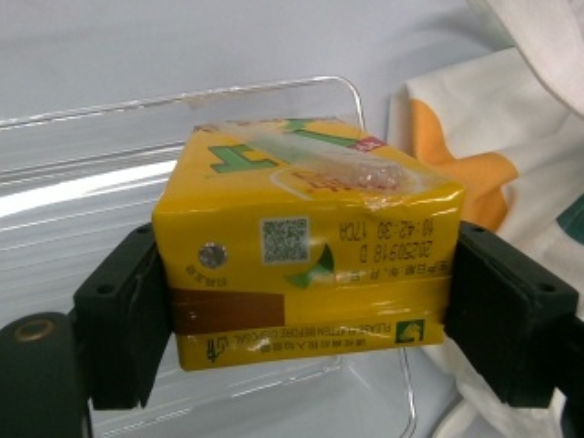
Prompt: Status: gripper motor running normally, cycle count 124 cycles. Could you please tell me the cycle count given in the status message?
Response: The reported cycle count is 124 cycles.

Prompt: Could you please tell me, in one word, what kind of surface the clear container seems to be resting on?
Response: Table

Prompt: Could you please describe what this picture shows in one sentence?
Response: A black two-fingered gripper holds a yellow drink carton with its printed text upside down, above a clear plastic container, with a white cloth with orange and green patches to the right.

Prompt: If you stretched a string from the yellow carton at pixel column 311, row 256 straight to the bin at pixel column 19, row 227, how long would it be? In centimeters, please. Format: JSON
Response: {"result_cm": 18.6}

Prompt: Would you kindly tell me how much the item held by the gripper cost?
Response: I'm sorry, but I can't tell its price from the photo.

